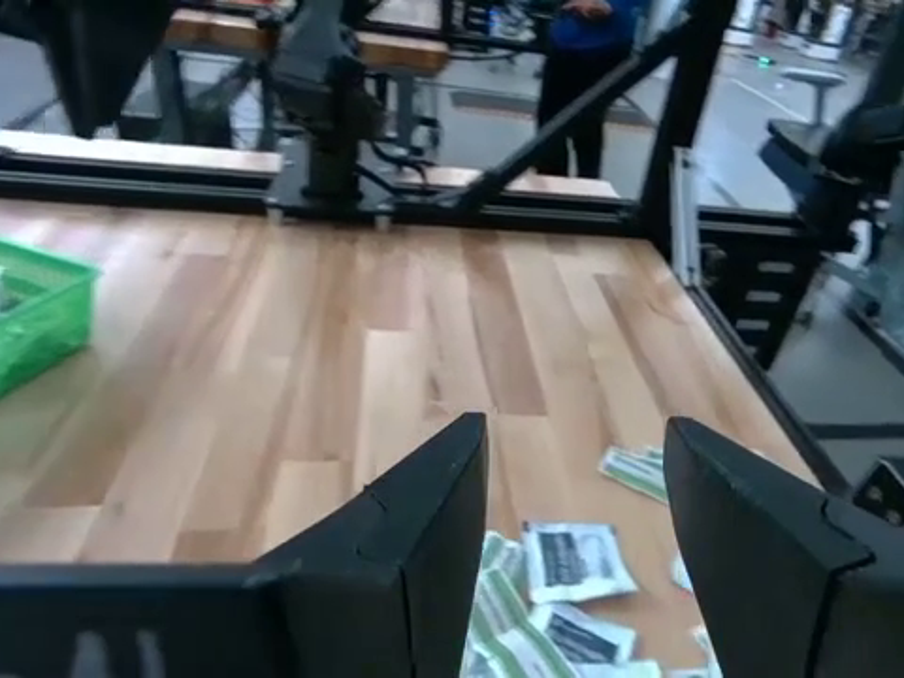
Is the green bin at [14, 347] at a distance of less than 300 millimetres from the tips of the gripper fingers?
no

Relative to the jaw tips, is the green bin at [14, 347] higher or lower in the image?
higher

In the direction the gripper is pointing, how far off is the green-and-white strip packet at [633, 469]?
254 millimetres

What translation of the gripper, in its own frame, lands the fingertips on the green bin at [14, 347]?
330 millimetres to the left, then 74 millimetres down, then 251 millimetres forward

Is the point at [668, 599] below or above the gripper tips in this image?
below

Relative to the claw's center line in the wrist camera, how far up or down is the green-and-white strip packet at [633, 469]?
160 millimetres down

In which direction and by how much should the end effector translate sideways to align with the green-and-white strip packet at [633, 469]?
57 millimetres to the right

